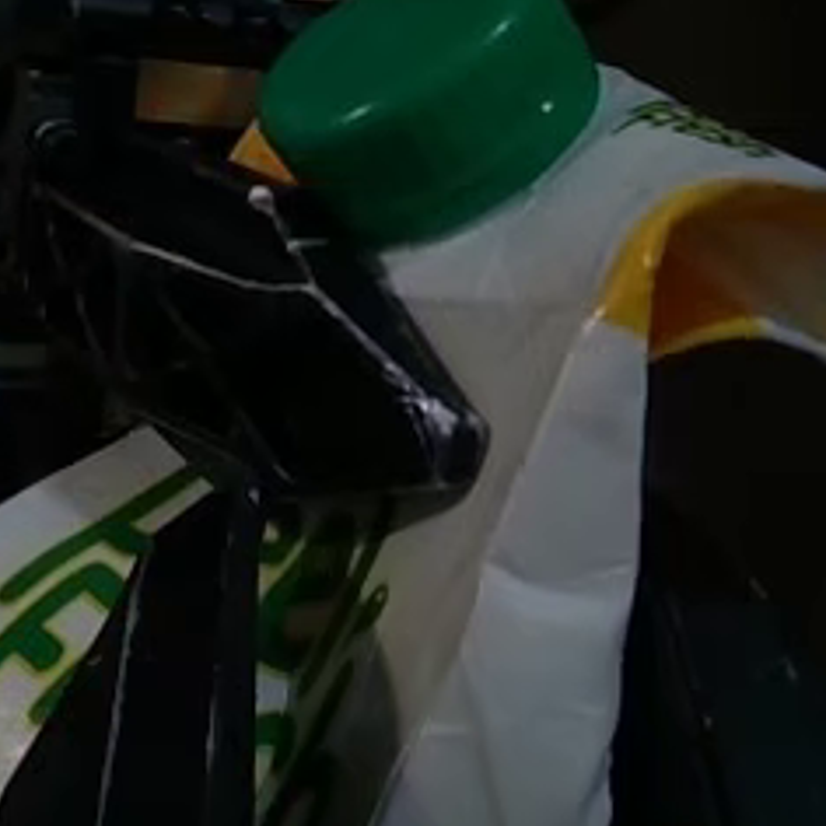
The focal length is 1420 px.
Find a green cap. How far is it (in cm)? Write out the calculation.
Pixel: (442, 89)
Endpoints: (291, 174), (573, 19)
Apparent size = sqrt((573 - 291)^2 + (174 - 19)^2) = 322 px
Actual size ≈ 2.5 cm
Distance from the camera = focal length * actual size / apparent size = 1420 * 2.5 / 322 = 11.0 cm
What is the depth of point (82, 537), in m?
0.139
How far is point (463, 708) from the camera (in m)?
0.080
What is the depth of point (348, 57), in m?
0.115
